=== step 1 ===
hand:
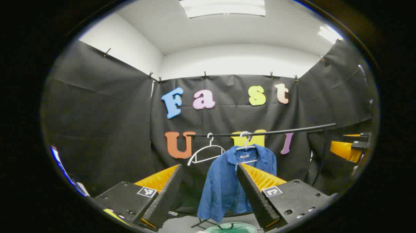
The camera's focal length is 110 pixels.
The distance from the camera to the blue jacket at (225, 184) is 45 centimetres.
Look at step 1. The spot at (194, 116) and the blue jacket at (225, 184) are 73 centimetres apart.
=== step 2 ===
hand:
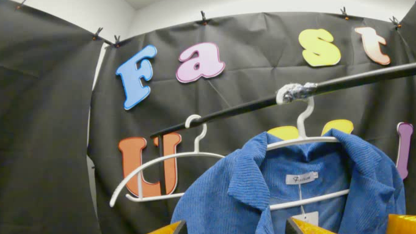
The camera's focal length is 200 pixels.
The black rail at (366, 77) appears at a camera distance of 17 centimetres.
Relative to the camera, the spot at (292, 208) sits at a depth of 21 centimetres.
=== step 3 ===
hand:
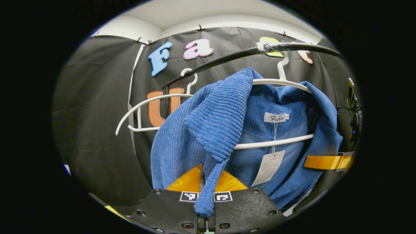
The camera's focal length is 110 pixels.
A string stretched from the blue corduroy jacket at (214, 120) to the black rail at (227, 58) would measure 16 centimetres.
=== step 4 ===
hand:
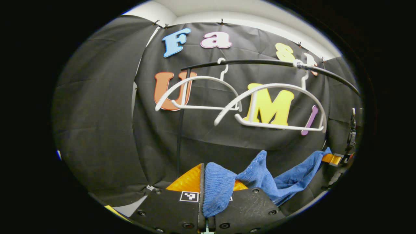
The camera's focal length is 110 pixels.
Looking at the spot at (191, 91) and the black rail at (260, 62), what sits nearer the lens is the black rail at (260, 62).
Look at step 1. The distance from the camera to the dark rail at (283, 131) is 41 centimetres.
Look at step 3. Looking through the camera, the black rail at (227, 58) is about 17 centimetres away.
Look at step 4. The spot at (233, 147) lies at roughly 62 centimetres from the camera.
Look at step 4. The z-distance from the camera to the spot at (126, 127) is 56 centimetres.
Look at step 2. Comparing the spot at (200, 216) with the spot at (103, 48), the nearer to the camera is the spot at (200, 216).
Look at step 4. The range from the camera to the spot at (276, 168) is 60 centimetres.
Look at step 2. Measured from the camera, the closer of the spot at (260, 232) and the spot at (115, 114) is the spot at (260, 232).
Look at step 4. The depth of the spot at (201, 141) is 64 centimetres.
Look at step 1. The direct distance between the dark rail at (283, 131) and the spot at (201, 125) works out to 71 centimetres.
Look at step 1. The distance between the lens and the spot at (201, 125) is 99 centimetres.
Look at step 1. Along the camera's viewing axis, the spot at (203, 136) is 71 centimetres out.
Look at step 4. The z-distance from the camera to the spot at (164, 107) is 61 centimetres.
